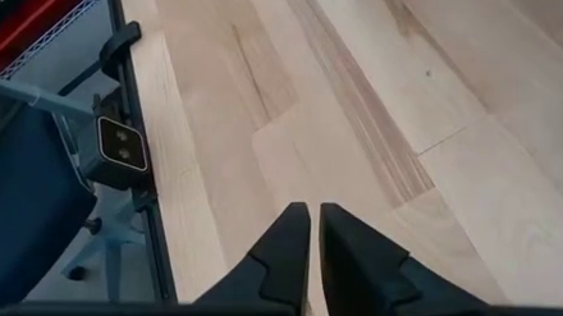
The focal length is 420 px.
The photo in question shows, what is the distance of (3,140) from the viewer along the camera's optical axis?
3.676 ft

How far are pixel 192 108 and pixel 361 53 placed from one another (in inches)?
5.79

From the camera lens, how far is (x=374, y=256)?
0.07 meters

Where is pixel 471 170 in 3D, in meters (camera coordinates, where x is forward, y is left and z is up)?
(0.222, -0.101, -0.007)

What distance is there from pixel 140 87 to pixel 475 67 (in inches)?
11.50

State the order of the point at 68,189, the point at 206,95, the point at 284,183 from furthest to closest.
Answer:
the point at 68,189 → the point at 206,95 → the point at 284,183

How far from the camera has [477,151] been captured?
22.4 cm

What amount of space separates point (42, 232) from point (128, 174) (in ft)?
2.42

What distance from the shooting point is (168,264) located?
30.2 cm

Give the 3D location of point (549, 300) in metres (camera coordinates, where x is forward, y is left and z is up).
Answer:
(0.188, -0.119, -0.063)

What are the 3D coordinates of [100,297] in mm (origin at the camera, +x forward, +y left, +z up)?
(1421, 621, -477)

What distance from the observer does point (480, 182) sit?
21.8 centimetres

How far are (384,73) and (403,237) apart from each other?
0.347 feet

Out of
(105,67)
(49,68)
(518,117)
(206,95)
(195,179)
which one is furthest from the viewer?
(49,68)

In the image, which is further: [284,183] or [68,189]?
[68,189]

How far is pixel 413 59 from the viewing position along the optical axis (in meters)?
0.26

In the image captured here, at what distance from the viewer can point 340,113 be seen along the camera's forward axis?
0.27 m

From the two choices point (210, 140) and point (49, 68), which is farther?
point (49, 68)

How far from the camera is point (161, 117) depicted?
1.188ft

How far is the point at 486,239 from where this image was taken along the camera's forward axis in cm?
20.8

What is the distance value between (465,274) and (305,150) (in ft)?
0.39

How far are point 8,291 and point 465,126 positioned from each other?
3.506 feet

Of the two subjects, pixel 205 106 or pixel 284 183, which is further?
pixel 205 106
